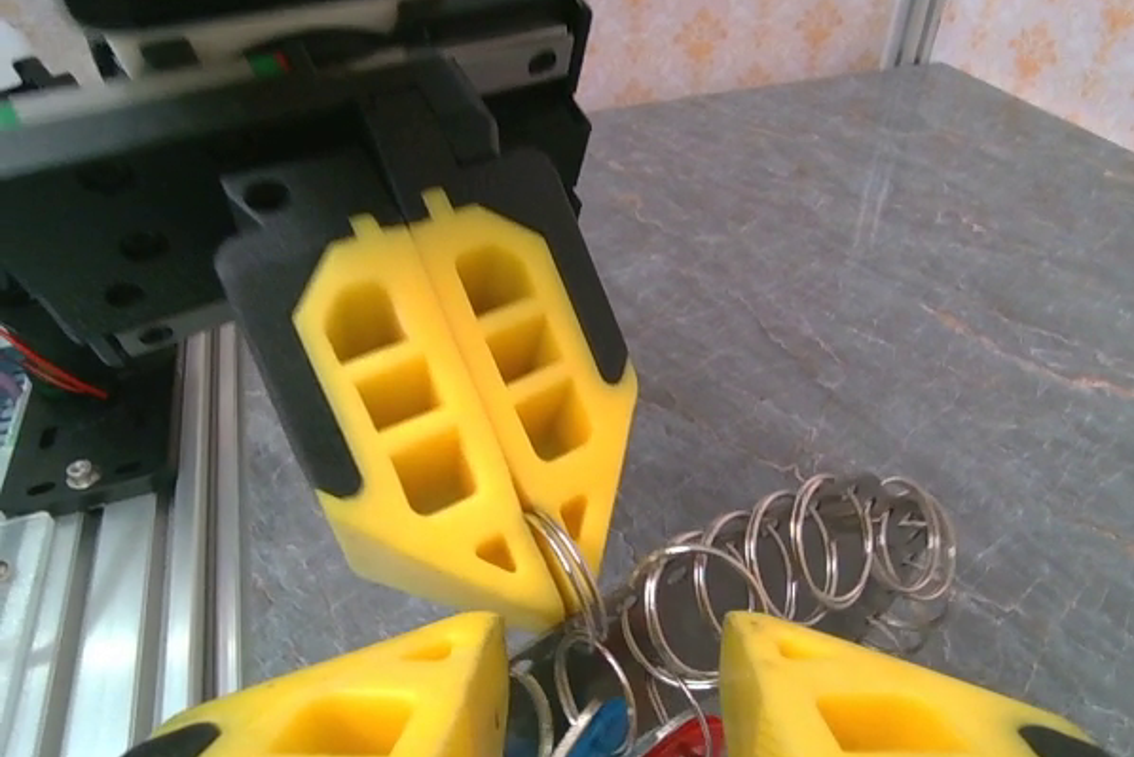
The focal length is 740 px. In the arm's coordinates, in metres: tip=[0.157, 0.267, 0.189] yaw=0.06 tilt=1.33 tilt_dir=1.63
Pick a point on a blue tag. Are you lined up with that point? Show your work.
Blue tag: pixel (579, 754)
Spot straight below the gripper: (616, 723)
Offset right in the image ≈ -0.005 m
Offset up in the image ≈ -0.003 m
Image right, in the arm's axes = (cos(yaw), sin(yaw)) = (cos(0.06), sin(0.06)) = (0.998, 0.060)
Image up, in the arm's axes = (-sin(yaw), cos(yaw)) = (-0.060, 0.998)
Move = offset right × image right + offset up × image up = -0.005 × (0.998, 0.060) + (-0.003) × (-0.060, 0.998) = (-0.005, -0.003) m
Target = tip + move = (0.157, 0.267) + (-0.005, -0.003) = (0.152, 0.264) m
Distance to move = √((-0.005)² + (-0.003)²) = 0.006 m
Lined up (within 0.02 m)? 0.006 < 0.02, so yes
